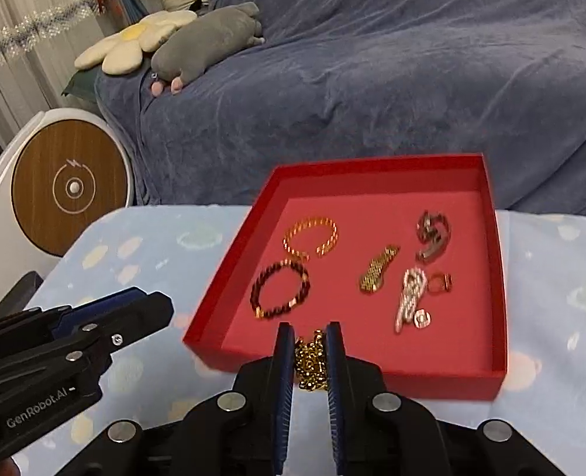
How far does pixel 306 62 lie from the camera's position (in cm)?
87.2

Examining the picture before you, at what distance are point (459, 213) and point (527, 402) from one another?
0.678 feet

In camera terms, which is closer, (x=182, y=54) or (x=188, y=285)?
(x=188, y=285)

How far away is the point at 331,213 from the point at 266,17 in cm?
116.5

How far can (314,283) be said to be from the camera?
0.342m

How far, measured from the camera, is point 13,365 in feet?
0.309

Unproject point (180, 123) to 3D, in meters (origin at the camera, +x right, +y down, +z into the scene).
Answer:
(-0.347, -0.349, 1.029)

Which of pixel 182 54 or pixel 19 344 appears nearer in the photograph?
pixel 19 344

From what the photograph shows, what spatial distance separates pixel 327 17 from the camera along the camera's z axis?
104.0 cm

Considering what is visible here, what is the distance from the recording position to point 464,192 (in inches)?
14.29

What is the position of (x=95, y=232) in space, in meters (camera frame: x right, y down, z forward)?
(-0.355, -0.010, 0.577)

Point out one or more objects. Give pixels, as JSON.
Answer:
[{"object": "gold chain", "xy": [311, 360]}]

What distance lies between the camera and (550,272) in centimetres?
25.4

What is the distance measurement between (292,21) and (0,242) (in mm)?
1218

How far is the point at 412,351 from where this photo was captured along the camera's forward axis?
259 mm

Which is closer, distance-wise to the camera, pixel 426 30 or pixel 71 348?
pixel 71 348

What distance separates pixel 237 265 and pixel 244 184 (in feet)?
2.400

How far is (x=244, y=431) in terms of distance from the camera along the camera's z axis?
7.4 cm
